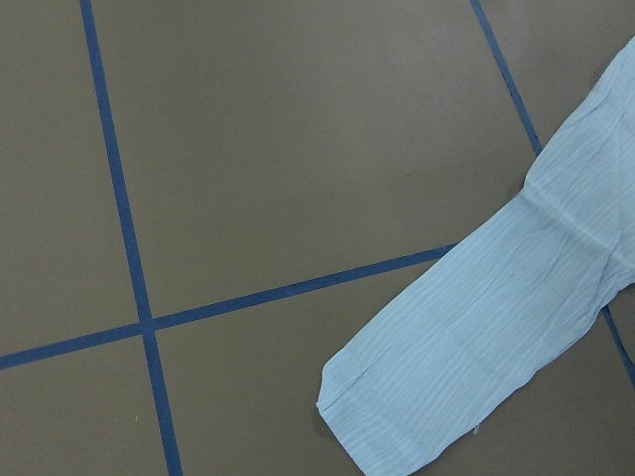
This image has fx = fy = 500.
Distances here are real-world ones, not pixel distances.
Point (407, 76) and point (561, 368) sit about 317 mm from each other.
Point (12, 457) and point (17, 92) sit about 311 mm from each other.
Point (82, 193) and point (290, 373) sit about 235 mm from each other.
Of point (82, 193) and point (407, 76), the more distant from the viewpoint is point (407, 76).
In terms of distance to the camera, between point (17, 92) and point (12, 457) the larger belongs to point (17, 92).
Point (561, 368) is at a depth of 439 mm.
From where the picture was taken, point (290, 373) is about 409 mm away.
